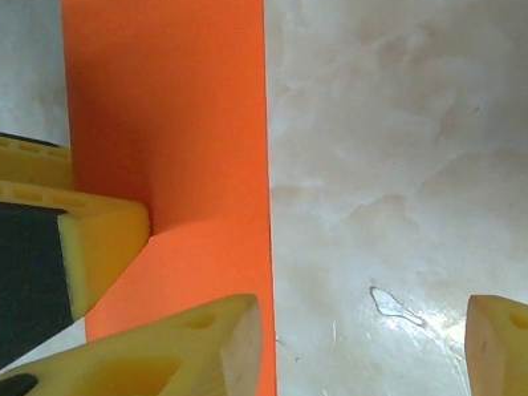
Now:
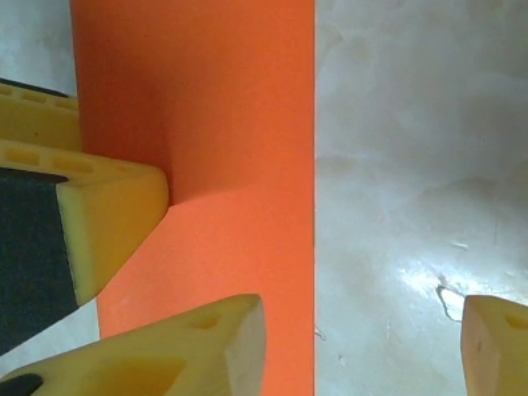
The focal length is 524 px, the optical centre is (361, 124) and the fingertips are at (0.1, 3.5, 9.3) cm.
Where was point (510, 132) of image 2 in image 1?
[414, 157]
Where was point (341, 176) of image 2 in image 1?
[292, 201]
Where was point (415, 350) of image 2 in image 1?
[357, 345]
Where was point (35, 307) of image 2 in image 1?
[37, 322]
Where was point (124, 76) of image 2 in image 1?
[111, 126]
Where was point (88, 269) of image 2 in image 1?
[82, 288]
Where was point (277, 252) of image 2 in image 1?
[242, 271]
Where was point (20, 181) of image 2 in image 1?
[28, 214]
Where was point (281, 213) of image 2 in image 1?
[244, 237]
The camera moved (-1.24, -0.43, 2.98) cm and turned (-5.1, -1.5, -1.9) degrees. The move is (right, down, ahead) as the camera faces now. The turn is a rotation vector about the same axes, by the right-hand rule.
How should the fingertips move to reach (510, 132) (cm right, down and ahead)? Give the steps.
Match in image 1: (414, 157)
Lens distortion: small
Without the rotation = (414, 157) rotated by (5.1, 1.5, 1.9) degrees = (427, 112)
Disparity in x = 427 - 510 = -83 px
Pixels from centre = 427 - 361 = 66 px
Depth = (focal length * move right - pixels from centre * move ahead) / disparity = (524 * (-1.24) - 66 * 2.98) / (-83) = (-649.76 - 196.68) / (-83) = -846.44 / (-83) = 10.2 cm
Right of the camera = (x - centre x) * depth / focal length = (510 - 361) * 10.2 / 524 = 2.9 cm
Down from the camera = (y - centre y) * depth / focal length = (132 - 124) * 10.2 / 524 = 0.2 cm
From the fingertips = (right, down, depth) - fingertips = (2.9, 0.2, 10.2) - (0.1, 3.5, 9.3) = (2.8, -3.3, 0.9) cm
Between the fingers? no
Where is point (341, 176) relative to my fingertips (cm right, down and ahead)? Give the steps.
Match in image 1: (292, 201)
Lens distortion: small
Without the rotation = (292, 201) rotated by (5.1, 1.5, 1.9) degrees = (305, 152)
Disparity in x = 305 - 341 = -36 px
Pixels from centre = 305 - 361 = -56 px
Depth = (focal length * move right - pixels from centre * move ahead) / disparity = (524 * (-1.24) - (-56) * 2.98) / (-36) = (-649.76 - (-166.88)) / (-36) = -482.88 / (-36) = 13.4 cm
Right of the camera = (x - centre x) * depth / focal length = (341 - 361) * 13.4 / 524 = -0.5 cm
Down from the camera = (y - centre y) * depth / focal length = (176 - 124) * 13.4 / 524 = 1.3 cm
From the fingertips = (right, down, depth) - fingertips = (-0.5, 1.3, 13.4) - (0.1, 3.5, 9.3) = (-0.6, -2.2, 4.1) cm
Between the fingers? no
